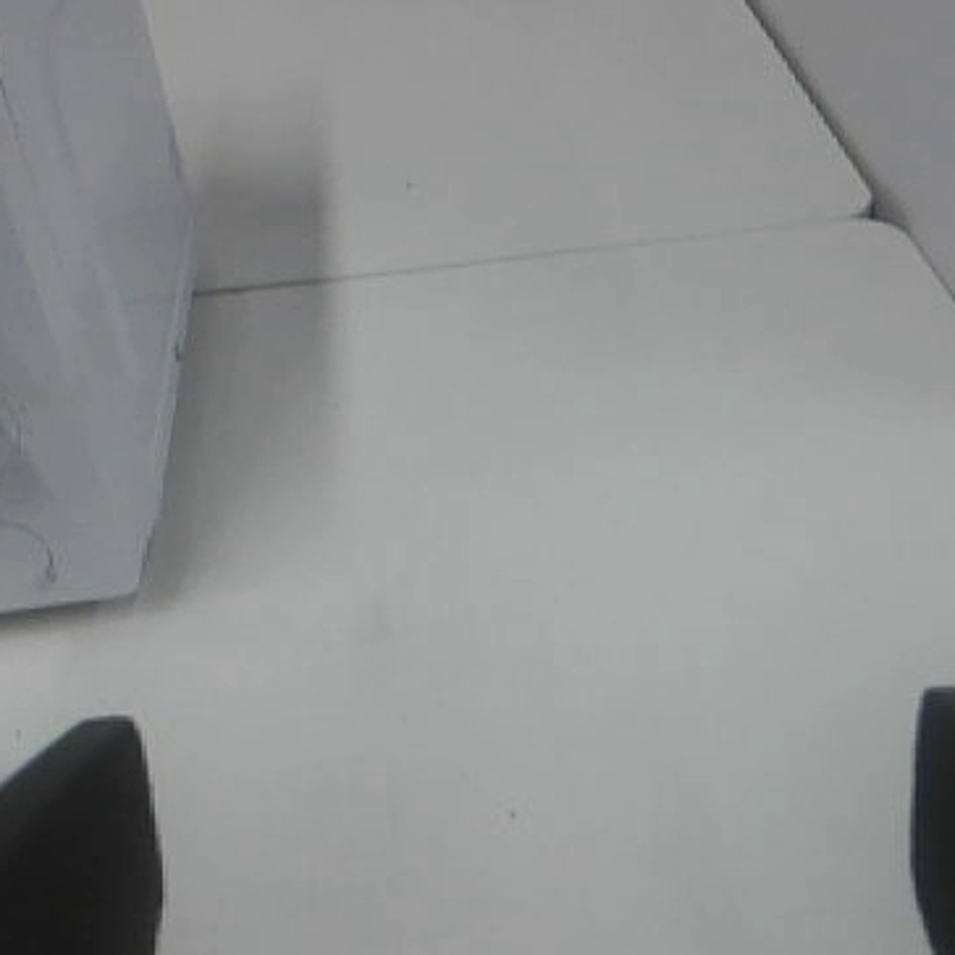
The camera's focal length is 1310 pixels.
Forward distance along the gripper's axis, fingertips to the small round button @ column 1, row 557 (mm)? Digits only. 311
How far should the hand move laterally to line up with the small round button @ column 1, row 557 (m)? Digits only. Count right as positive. -0.17
